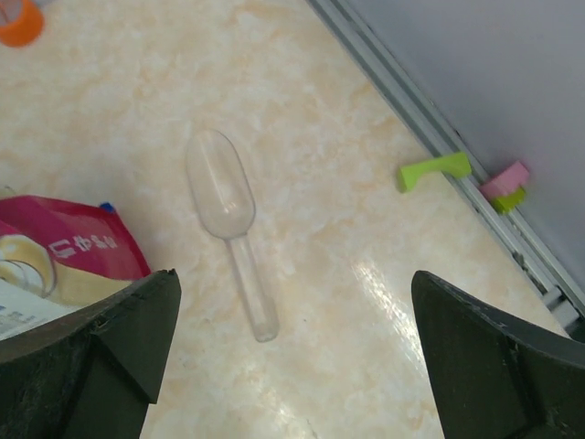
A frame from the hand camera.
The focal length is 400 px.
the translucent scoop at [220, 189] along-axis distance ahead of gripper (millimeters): 245
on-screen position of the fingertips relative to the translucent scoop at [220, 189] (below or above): below
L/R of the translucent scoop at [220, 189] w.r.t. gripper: left
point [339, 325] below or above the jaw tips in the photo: below
